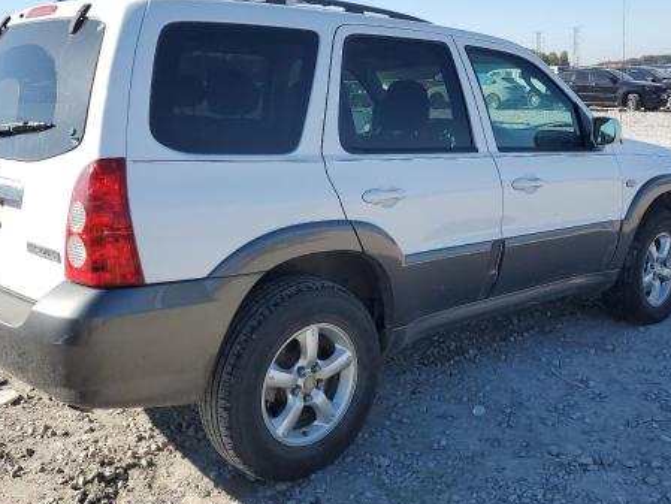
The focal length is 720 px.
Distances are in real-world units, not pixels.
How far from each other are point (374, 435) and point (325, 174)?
1.29 metres

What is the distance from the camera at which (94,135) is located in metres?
2.38

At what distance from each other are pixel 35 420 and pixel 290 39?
2193 mm

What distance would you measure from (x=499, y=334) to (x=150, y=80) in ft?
9.73

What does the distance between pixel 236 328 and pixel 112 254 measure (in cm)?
58

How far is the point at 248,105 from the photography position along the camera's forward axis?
9.11ft

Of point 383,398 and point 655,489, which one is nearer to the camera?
point 655,489

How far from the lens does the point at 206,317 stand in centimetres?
258

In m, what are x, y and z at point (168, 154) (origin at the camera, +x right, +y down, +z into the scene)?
(-0.58, -0.34, 2.47)

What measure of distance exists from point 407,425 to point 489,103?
66.4 inches

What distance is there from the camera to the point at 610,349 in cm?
443

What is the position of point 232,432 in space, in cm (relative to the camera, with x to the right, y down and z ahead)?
(-39, 68, 274)

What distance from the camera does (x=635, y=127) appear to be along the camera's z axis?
771 inches

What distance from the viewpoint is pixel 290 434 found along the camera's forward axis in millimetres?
2979

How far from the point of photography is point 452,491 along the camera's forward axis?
9.74 feet

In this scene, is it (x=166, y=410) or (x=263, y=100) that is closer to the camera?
(x=263, y=100)

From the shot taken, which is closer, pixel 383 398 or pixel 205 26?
pixel 205 26

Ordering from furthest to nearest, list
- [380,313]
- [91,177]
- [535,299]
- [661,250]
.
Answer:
1. [661,250]
2. [535,299]
3. [380,313]
4. [91,177]

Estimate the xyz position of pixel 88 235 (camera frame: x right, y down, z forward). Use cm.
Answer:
(-82, -5, 236)

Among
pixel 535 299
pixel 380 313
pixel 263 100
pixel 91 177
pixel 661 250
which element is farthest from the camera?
pixel 661 250

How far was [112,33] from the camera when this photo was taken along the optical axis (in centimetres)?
248

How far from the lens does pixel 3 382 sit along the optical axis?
3.88 meters

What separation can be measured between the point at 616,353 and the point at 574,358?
0.29 meters
